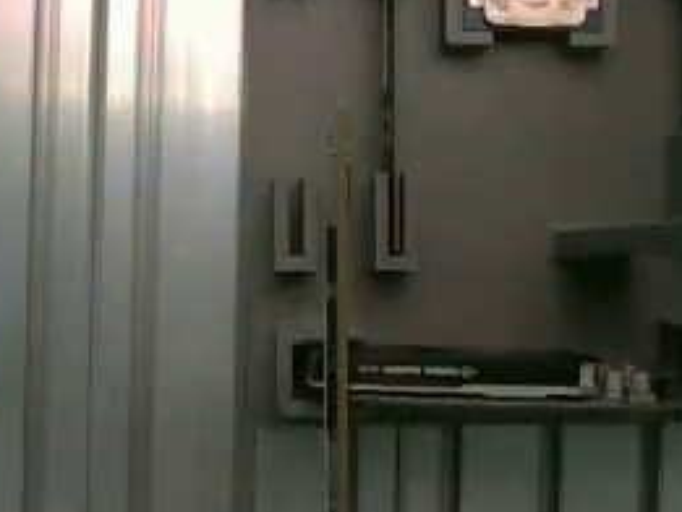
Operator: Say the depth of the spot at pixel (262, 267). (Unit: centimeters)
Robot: Somewhere near 38.5 centimeters.
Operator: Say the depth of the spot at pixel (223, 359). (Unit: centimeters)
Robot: Somewhere near 38.9 centimeters.
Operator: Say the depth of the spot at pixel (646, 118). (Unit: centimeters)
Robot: Somewhere near 40.0 centimeters.
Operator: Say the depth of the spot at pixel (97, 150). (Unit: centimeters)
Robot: Somewhere near 38.8 centimeters.
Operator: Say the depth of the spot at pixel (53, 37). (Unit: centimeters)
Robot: Somewhere near 38.7 centimeters.
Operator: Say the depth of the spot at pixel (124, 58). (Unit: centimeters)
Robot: Somewhere near 39.0 centimeters.
